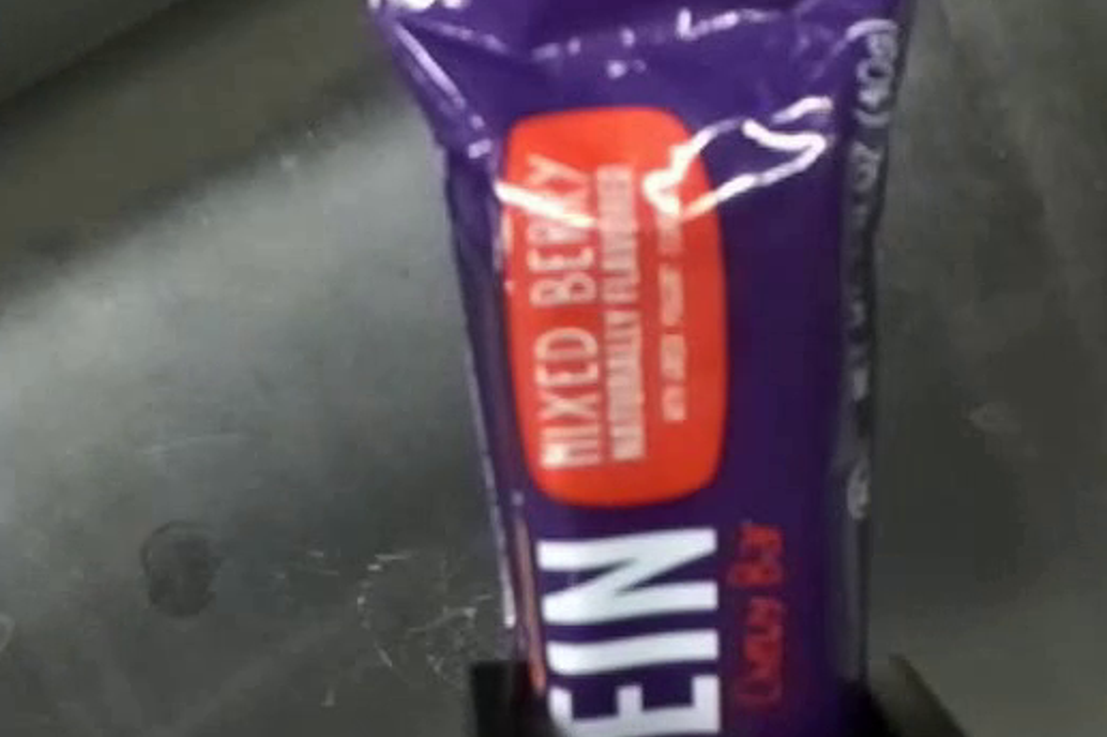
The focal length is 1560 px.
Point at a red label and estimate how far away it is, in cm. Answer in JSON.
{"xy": [607, 198], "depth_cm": 13.0}
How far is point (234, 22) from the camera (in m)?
0.334
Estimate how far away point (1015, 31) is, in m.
0.321
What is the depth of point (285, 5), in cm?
33.2
